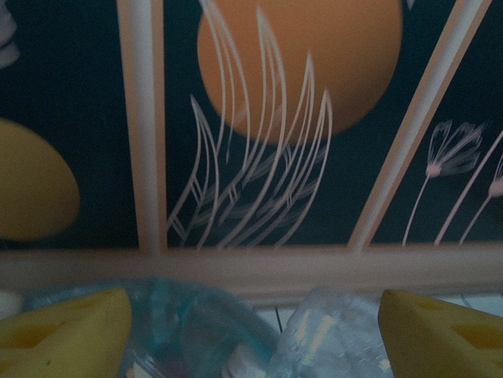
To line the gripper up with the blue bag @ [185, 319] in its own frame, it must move 11.2 centimetres down.
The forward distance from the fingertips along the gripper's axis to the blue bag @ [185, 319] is 9.2 centimetres.
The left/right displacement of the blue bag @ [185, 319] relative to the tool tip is 4.9 centimetres left.
